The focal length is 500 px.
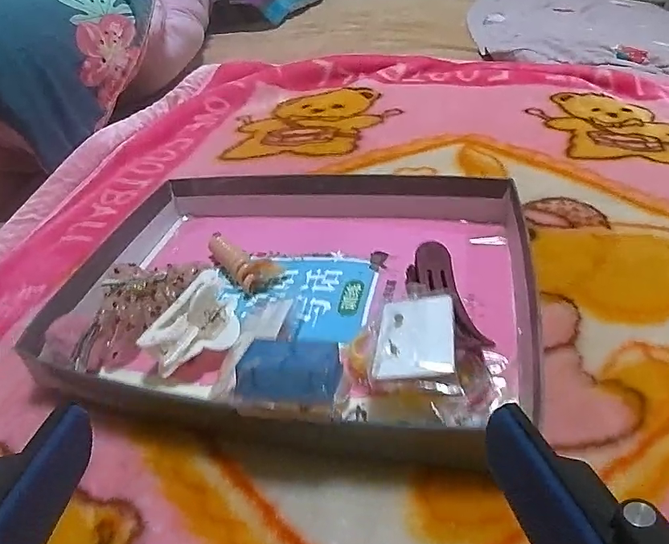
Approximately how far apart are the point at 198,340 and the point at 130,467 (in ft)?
0.279

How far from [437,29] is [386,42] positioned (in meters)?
0.152

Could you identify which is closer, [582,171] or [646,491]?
[646,491]

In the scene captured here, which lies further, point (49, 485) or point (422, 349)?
point (422, 349)

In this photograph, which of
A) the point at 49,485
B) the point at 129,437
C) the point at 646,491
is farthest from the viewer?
the point at 129,437

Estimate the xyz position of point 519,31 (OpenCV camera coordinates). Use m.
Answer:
(0.383, -0.478, 0.860)

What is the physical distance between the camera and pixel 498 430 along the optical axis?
0.108 m

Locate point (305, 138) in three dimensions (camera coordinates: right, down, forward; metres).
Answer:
(-0.031, -0.154, 0.554)

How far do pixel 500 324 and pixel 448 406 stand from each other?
0.262ft

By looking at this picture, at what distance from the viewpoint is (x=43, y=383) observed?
0.894 ft

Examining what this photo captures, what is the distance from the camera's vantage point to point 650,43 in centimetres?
78.7

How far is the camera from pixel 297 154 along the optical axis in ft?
1.709

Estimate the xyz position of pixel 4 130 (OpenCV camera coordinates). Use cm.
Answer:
(-41.2, -18.1, 50.2)

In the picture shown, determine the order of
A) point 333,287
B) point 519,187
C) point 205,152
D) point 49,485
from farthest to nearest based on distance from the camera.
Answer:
1. point 205,152
2. point 519,187
3. point 333,287
4. point 49,485

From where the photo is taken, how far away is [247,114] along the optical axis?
64.4 cm

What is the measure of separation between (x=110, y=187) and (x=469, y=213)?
0.394m

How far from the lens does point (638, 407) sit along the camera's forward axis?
0.753ft

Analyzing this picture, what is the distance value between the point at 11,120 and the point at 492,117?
22.92 inches

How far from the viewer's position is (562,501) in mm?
77

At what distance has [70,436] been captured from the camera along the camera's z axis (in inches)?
3.64

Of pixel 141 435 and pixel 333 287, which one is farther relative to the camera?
pixel 333 287

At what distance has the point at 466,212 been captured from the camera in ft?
1.252

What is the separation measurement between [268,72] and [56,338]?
55.8 centimetres
